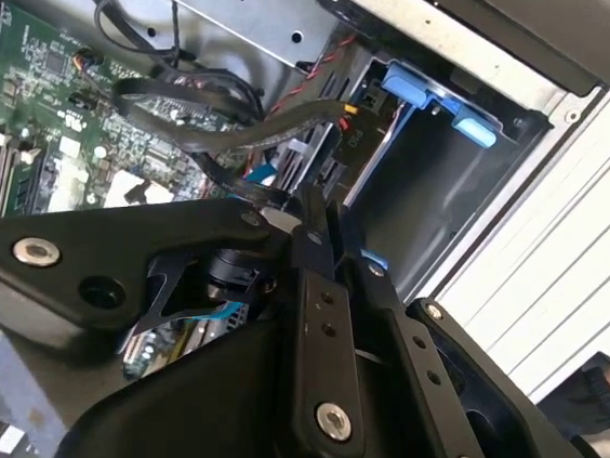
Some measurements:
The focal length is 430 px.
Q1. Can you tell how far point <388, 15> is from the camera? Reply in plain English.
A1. Maybe 13.6 cm.

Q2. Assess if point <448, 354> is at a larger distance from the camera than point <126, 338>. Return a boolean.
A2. true

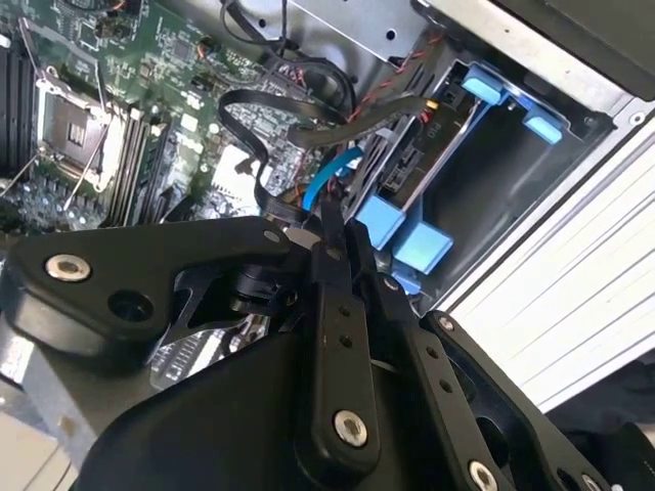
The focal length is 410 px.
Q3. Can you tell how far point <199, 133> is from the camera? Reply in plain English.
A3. Maybe 35.4 cm.

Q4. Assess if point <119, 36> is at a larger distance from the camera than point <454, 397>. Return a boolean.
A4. true

